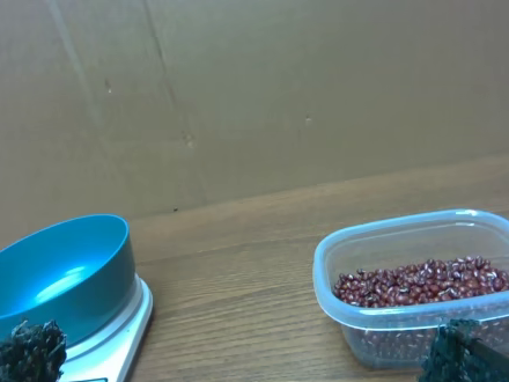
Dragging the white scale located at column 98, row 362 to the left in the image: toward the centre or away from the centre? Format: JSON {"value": "away from the centre"}
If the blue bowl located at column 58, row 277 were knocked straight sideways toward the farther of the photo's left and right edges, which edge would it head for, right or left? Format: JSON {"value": "right"}
